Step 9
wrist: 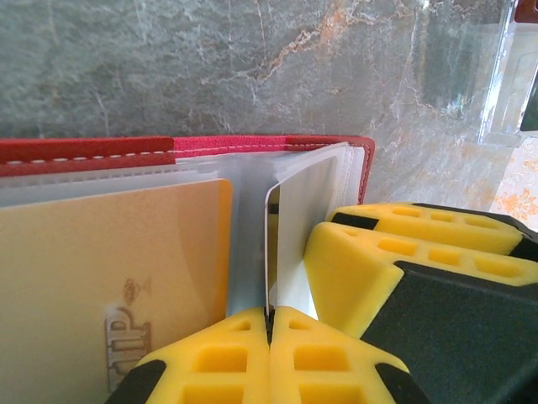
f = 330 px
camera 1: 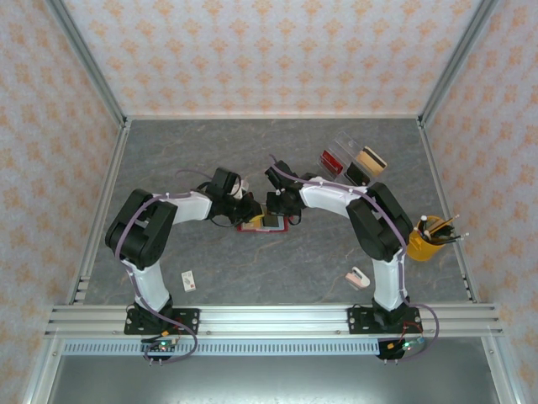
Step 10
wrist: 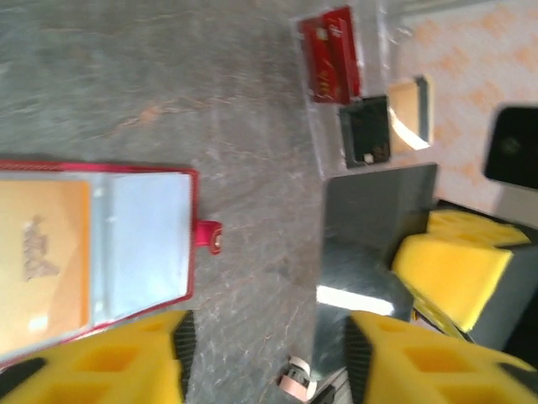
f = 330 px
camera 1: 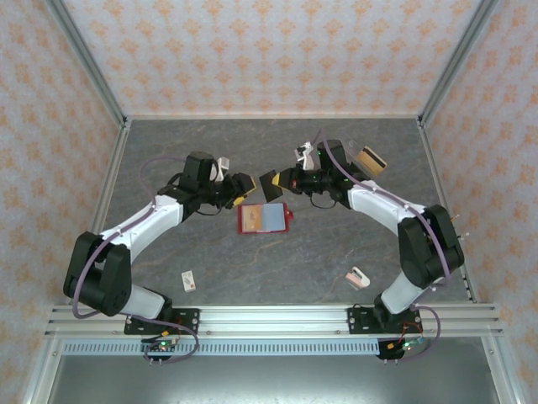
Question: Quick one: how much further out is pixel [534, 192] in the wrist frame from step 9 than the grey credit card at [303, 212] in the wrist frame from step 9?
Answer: 0.435 m.

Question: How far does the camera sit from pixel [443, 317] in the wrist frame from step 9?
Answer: 0.077 m.

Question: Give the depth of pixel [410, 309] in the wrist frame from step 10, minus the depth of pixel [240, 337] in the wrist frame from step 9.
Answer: 0.070 m.

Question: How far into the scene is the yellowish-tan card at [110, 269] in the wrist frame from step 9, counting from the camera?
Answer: 0.065 m.

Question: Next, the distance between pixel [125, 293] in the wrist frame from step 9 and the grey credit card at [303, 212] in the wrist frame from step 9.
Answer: 0.058 m.

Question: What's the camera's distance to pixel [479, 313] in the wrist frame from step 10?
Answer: 0.124 m.

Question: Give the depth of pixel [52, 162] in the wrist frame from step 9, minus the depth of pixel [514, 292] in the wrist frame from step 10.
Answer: -0.072 m.

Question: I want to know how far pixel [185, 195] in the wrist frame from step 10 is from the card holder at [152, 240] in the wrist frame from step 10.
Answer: 0.041 m.

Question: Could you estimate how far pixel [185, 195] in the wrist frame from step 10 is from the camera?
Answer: 0.244 m.

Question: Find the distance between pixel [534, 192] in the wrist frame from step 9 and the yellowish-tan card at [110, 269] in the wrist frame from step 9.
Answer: 0.675 m.

